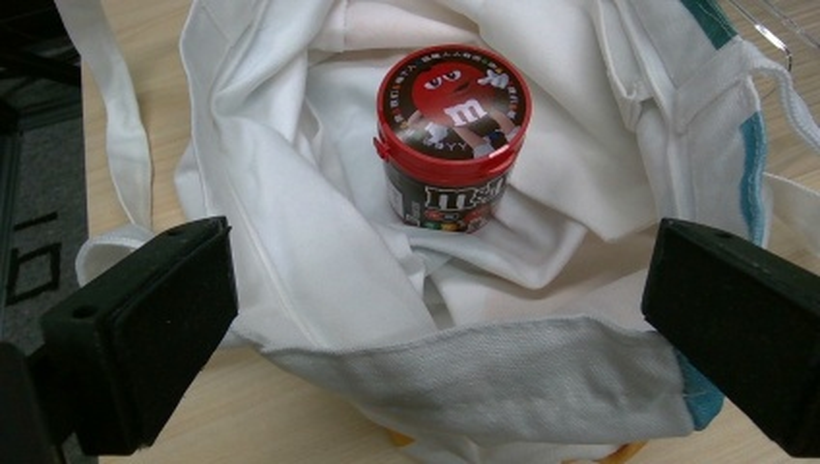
1. Is the width of the red-lidded jar shorter than 10 cm? (Y/N)
Y
2. In this photo, would you say the floppy white cloth bag at (476, 333) is down or up from the red-lidded jar?
Down
3. Which is it for the red-lidded jar to reach the floppy white cloth bag at (476, 333): farther from the camera, or closer to it?
Closer
